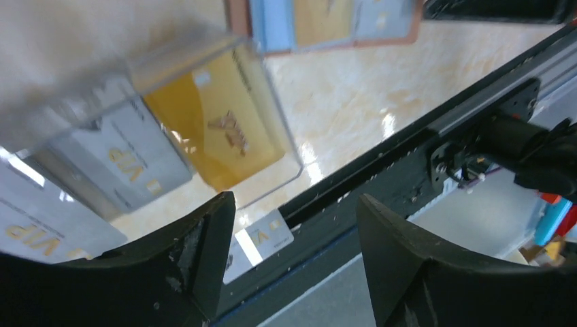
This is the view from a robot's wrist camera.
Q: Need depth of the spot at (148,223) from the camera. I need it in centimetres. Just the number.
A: 23.3
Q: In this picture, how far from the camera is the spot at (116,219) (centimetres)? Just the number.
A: 22.0
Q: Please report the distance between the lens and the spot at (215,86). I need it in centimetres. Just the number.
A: 16.3
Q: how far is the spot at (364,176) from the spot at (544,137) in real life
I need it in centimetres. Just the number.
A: 20.9
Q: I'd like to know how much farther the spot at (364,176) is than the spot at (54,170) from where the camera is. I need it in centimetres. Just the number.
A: 15.3
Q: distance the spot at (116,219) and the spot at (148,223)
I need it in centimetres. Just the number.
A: 2.3
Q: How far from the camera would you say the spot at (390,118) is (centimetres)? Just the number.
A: 30.6
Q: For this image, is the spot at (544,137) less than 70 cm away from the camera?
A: yes
